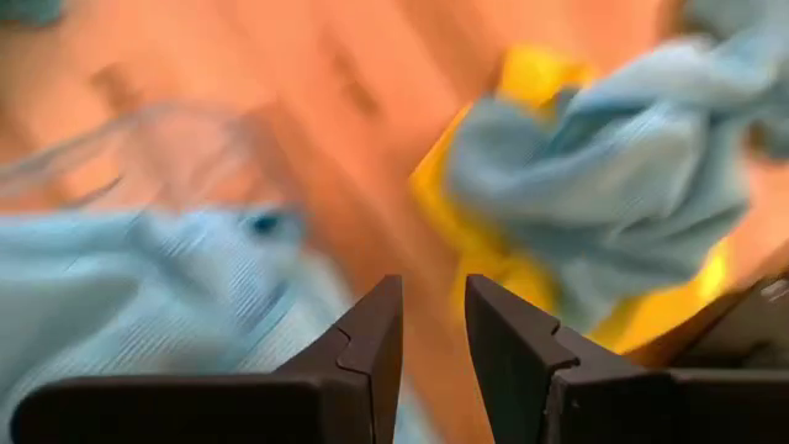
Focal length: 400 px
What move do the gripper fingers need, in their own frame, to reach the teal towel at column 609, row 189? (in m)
right: 0.086 / up: 0.006 / forward: 0.083

